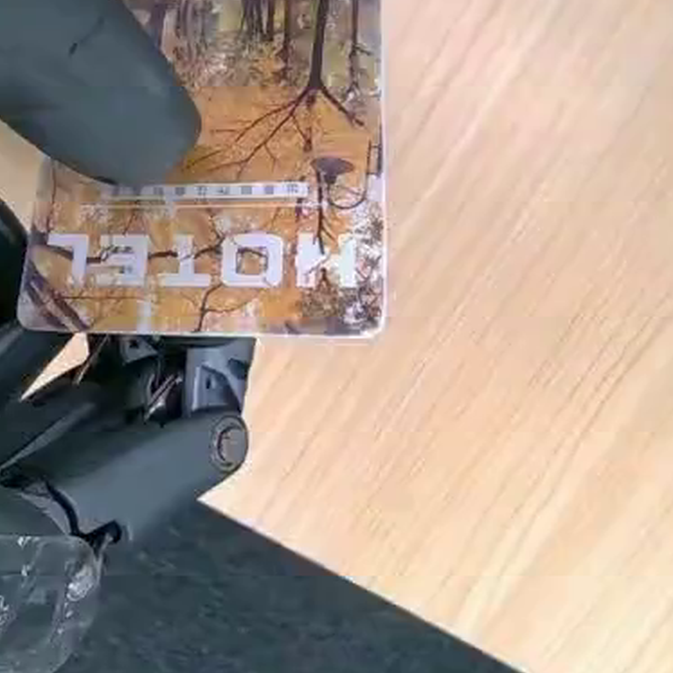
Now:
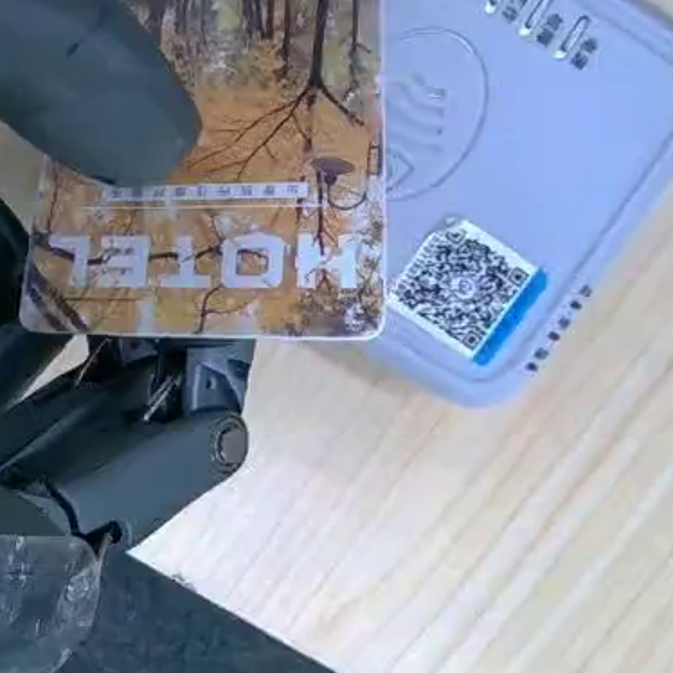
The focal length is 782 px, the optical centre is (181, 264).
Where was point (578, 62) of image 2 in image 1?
hidden
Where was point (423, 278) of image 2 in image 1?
hidden
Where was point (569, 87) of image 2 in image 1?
hidden
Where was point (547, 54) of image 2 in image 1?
out of view
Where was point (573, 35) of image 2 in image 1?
out of view
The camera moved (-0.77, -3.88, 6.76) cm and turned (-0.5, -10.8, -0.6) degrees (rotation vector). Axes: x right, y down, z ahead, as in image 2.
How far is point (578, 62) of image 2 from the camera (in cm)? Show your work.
Same point in image 1: hidden, so can't triangulate
Depth ~ 15.4 cm
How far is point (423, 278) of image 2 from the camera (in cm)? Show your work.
Same point in image 1: hidden, so can't triangulate
Depth ~ 16.1 cm
